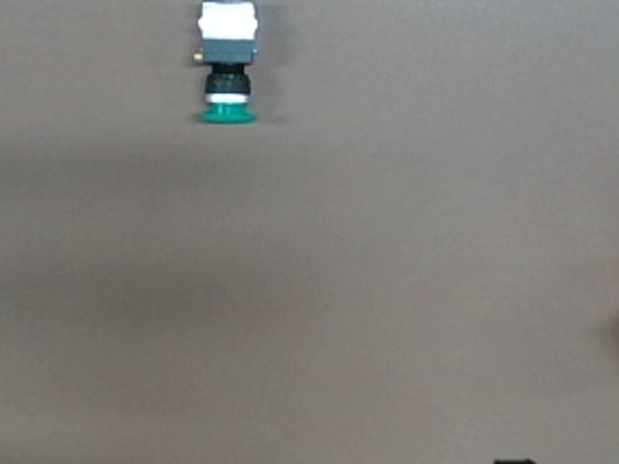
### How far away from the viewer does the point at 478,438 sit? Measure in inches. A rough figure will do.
Around 24 inches

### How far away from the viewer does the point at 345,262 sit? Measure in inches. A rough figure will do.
Around 23 inches

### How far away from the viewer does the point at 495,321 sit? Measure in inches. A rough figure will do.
Around 24 inches

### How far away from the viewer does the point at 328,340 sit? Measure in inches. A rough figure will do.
Around 24 inches

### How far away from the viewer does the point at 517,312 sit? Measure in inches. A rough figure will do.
Around 23 inches

